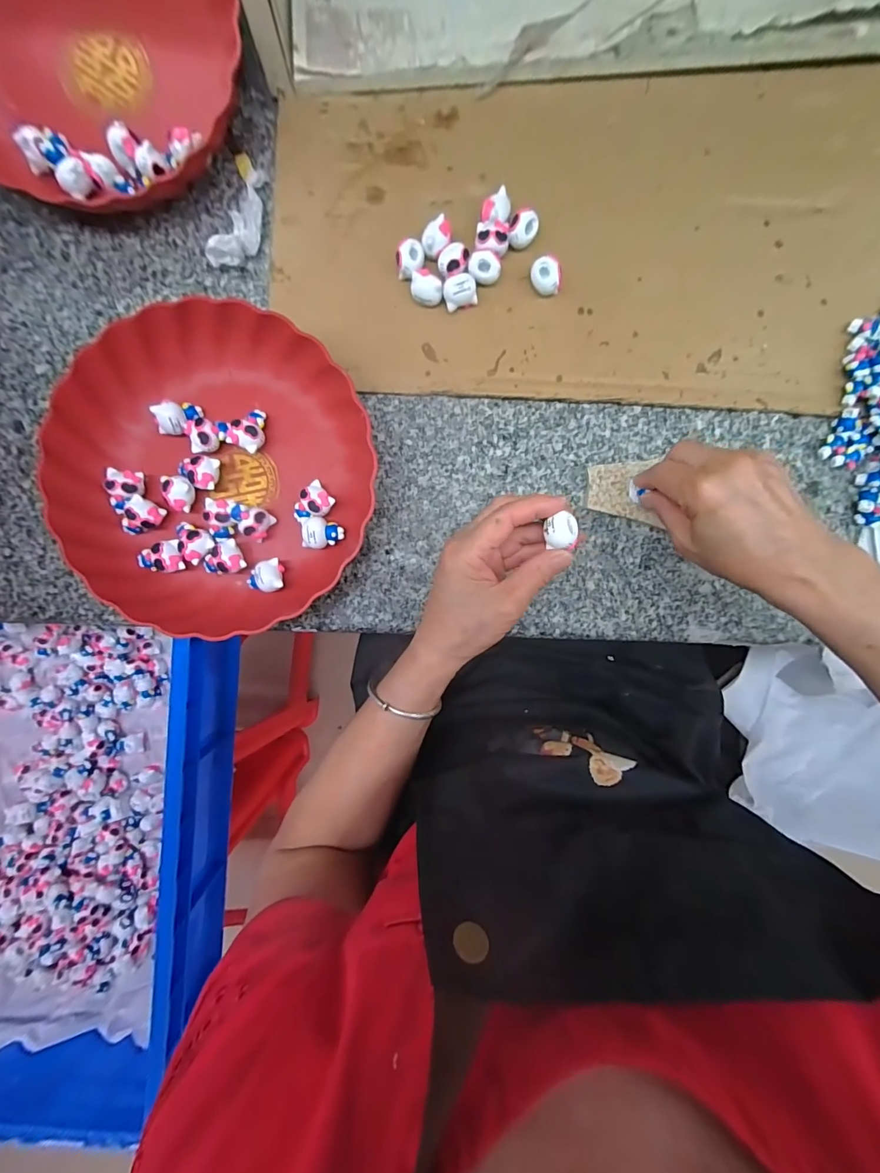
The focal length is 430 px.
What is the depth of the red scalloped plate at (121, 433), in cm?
33.6
